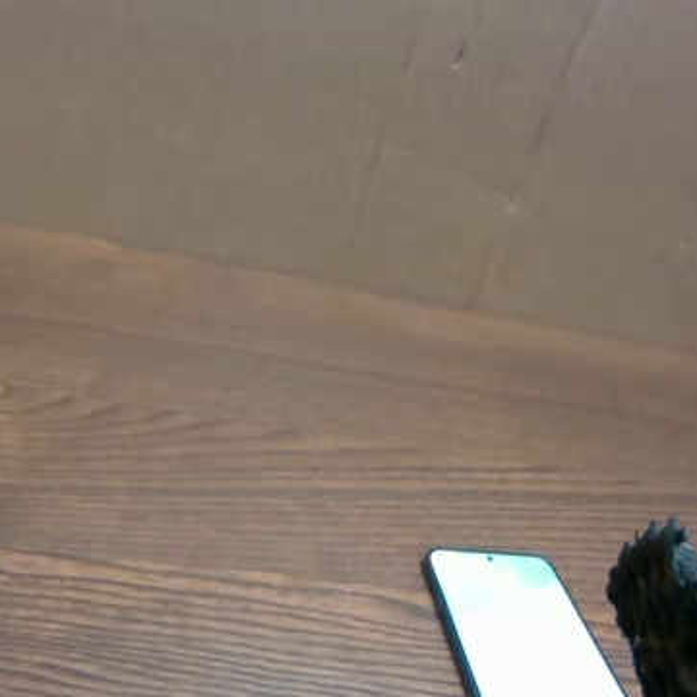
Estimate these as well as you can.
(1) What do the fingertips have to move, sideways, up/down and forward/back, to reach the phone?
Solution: It needs 117 millimetres to the right, 184 millimetres down and 138 millimetres forward.
